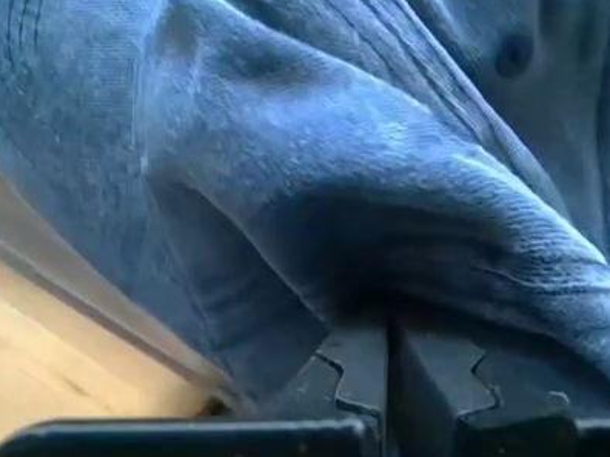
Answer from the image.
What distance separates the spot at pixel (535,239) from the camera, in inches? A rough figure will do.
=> Approximately 3 inches.
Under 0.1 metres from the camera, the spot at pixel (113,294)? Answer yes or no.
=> no
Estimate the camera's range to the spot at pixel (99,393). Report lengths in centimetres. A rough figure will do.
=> Estimated at 19 centimetres.
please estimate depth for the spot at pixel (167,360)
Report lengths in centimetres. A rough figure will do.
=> 21 centimetres from the camera.
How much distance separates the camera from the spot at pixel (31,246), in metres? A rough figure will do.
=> Roughly 0.17 metres.
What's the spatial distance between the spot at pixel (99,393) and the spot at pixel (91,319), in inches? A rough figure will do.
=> My estimate is 1 inch.
